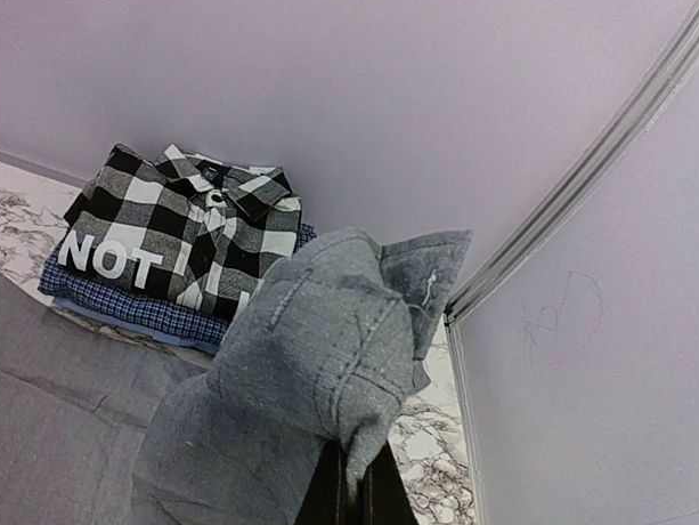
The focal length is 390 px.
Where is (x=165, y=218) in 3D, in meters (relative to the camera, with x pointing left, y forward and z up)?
(0.184, 0.363, 0.044)

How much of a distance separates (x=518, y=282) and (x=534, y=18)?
1.300ft

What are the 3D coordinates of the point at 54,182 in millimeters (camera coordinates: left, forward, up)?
(438, 460, 118)

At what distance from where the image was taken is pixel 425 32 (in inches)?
15.25

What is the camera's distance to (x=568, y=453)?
396mm

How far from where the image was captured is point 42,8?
12.39 inches

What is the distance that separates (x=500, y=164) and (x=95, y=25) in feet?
1.856

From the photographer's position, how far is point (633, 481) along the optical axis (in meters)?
0.301

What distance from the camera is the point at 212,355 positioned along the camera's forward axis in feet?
1.386

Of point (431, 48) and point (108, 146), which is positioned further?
point (108, 146)

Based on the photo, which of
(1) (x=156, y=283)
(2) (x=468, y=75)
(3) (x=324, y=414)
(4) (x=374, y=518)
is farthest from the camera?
(2) (x=468, y=75)

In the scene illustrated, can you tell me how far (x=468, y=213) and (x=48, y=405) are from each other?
0.593 metres

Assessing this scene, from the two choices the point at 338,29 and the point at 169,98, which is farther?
the point at 169,98

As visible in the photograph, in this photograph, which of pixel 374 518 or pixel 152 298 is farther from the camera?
pixel 152 298

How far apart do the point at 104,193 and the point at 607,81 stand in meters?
0.628

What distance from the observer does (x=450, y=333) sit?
679 mm

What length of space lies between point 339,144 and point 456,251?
0.405m

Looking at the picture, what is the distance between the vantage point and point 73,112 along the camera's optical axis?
0.423m

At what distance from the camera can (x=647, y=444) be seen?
30.7cm

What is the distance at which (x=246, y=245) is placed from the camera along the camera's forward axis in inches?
16.31

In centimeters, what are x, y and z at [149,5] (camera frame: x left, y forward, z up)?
(22.7, 34.3, 29.5)

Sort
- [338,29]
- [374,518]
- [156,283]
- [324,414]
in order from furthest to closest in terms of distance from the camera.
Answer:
[338,29]
[156,283]
[324,414]
[374,518]

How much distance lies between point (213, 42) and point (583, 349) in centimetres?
58.7
